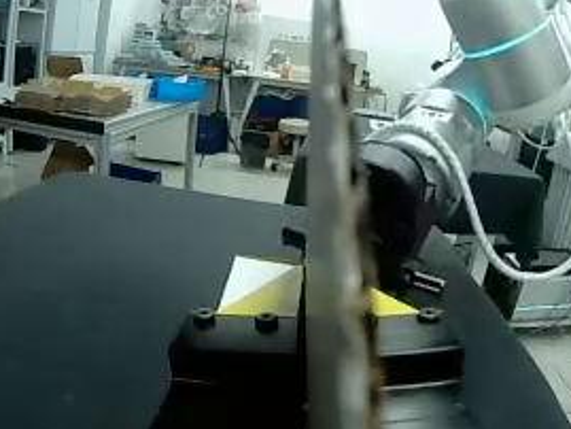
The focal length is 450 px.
How much distance separates the camera from the point at (213,119) (m)?
4.06m.
Give an estimate of the distance between the point at (62,15) and the point at (213,119). (Unit: m)
1.71m.
I need to know if the point at (62,15) is closer than 1m to the camera. Reply YES or NO.
NO.
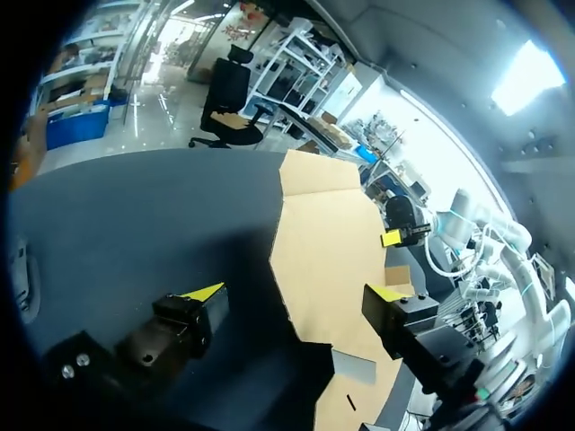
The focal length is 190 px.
How much distance separates the camera from the point at (160,128) (m)?
1.51m.
Give an estimate of the distance between the point at (160,128) and the point at (268,196). (Unit: m)
2.08m.
I need to know if the point at (386,313) is closer than 0.12m to the camera. Reply YES or NO.
YES.
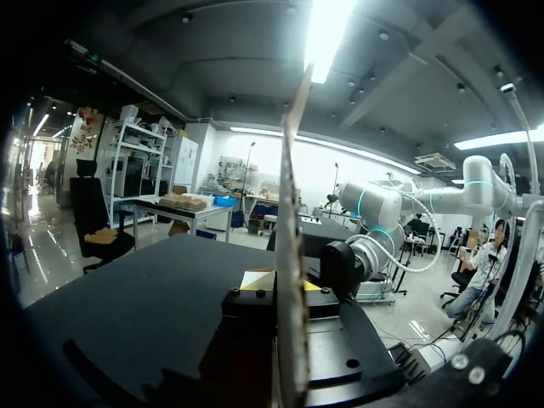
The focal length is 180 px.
How much distance separates the camera from the point at (170,125) (m)?
2.81m.
Give an estimate of the distance between the point at (374,138) and the point at (270,219). (Unit: m)
3.55m.
I need to know if the point at (414,137) is closer than 7.1m to the camera. Reply YES or NO.
YES.
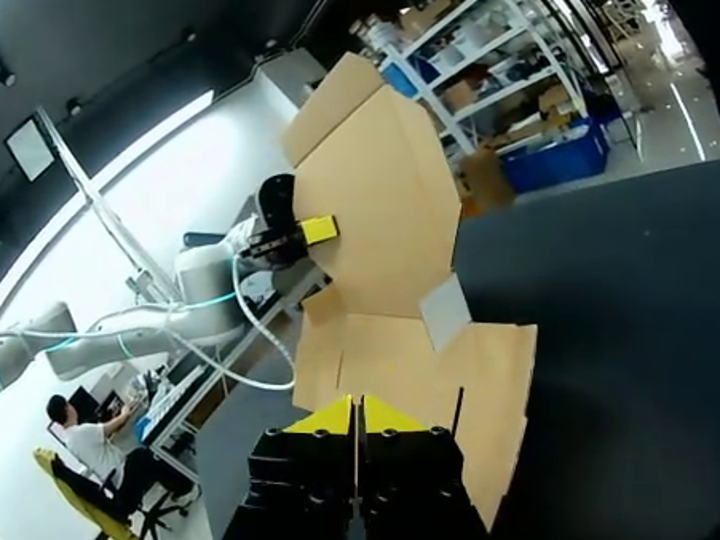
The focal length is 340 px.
How much distance separates the camera from the point at (569,168) (m)?
1.86m.
Give an estimate of the distance between the point at (344,103) and the point at (189,235). (Unit: m)
1.73m.
I need to know if the point at (189,235) is closer than 4m to the camera. Reply YES or NO.
YES.
